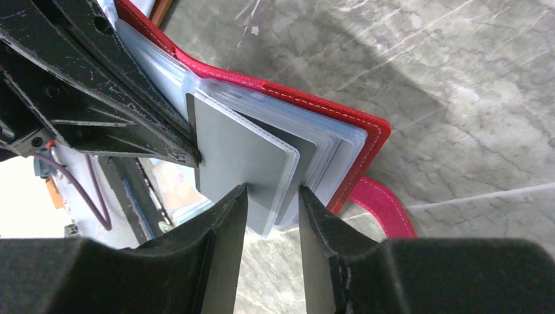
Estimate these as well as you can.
[INFO] true distance the spot at (60, 102) to the spot at (258, 162): 11.5 centimetres.
[INFO] deeper object, the spot at (38, 194) vs the spot at (271, 199): The spot at (38, 194).
[INFO] Euclidean the spot at (15, 254)–the spot at (38, 194): 328.9 centimetres.
[INFO] the spot at (349, 281) camera range: 4.5 centimetres.
[INFO] the spot at (15, 254) depth: 3.2 centimetres.
[INFO] est. distance the spot at (271, 199) to the spot at (349, 281): 10.0 centimetres.
